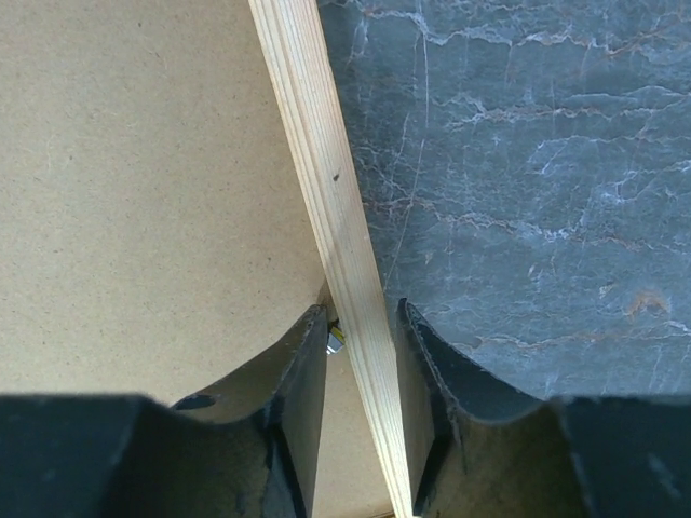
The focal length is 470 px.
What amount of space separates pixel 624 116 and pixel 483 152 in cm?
4.8

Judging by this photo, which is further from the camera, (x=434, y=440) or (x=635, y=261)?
(x=635, y=261)

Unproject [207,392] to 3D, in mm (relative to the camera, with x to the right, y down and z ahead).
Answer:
(-24, 23, 81)

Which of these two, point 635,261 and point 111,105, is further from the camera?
point 635,261

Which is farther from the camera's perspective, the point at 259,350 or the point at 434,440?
the point at 259,350

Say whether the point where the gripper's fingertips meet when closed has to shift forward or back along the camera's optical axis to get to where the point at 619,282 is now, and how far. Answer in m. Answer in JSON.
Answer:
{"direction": "forward", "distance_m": 0.024}

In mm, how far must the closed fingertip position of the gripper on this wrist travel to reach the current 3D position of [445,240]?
39

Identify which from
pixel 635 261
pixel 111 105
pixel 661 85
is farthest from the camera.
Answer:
pixel 635 261

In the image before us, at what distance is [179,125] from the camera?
0.419 feet

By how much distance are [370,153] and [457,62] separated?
3.7cm

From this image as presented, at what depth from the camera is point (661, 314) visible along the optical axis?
18.2cm

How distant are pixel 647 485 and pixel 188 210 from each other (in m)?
0.130

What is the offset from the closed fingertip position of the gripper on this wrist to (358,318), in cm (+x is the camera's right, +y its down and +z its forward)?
(-0.1, 0.2, 0.1)

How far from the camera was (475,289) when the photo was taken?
0.168 metres

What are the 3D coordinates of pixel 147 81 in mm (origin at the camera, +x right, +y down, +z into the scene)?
(-51, -46, 122)

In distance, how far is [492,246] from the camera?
6.37 inches

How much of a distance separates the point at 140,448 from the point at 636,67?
6.59 inches

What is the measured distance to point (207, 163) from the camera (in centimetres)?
13.3

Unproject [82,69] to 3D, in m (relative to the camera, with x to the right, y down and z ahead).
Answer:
(-0.066, -0.048, 0.120)

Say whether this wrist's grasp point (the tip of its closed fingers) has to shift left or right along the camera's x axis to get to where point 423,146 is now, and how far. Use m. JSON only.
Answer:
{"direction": "right", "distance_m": 0.020}

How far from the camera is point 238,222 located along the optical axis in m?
0.141

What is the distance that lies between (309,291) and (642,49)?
0.129 meters

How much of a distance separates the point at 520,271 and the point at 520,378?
0.050 metres

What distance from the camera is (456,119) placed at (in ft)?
0.468

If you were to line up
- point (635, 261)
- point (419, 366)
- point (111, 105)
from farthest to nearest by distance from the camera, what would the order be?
point (635, 261) > point (111, 105) > point (419, 366)

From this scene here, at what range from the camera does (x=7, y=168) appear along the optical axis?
12.8 cm

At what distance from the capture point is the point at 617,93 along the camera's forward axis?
0.472ft
